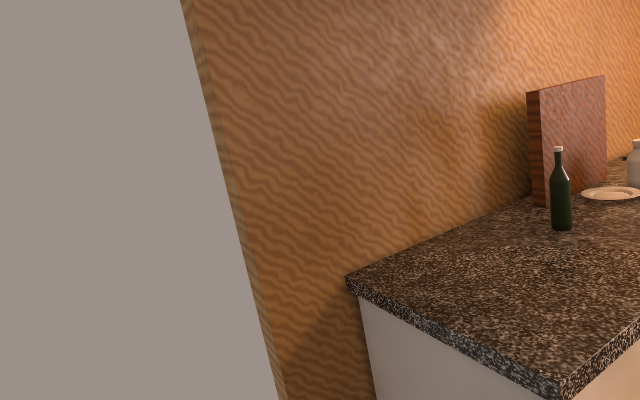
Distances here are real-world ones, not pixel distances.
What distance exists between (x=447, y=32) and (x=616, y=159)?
1520 millimetres

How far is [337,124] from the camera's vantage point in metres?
1.373

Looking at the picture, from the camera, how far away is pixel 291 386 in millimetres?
1392

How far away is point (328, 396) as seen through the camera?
4.846ft

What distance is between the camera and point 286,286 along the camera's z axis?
1.340 m

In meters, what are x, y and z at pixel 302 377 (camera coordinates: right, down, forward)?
(-0.064, 0.646, 1.411)

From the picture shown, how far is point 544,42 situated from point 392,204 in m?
1.189

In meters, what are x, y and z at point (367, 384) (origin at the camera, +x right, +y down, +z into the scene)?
(0.192, 0.746, 1.566)

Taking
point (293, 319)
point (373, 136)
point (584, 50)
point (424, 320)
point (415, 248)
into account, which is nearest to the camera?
point (424, 320)

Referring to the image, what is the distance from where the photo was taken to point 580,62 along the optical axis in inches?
81.27

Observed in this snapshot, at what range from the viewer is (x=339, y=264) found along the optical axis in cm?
143.9

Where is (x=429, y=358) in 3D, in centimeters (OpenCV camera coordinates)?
(33.3, 48.3, 118.1)

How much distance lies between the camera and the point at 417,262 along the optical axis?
4.737 feet

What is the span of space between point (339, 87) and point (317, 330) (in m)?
0.879

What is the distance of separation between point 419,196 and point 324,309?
0.599 m

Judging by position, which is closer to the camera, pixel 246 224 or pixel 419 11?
pixel 246 224

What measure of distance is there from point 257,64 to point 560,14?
165.3cm

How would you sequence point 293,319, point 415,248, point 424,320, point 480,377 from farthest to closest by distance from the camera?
point 415,248
point 293,319
point 424,320
point 480,377

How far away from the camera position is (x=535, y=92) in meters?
1.639

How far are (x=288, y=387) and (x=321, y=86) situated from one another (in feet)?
3.500

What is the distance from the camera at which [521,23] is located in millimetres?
1799

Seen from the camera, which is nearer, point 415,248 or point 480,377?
point 480,377
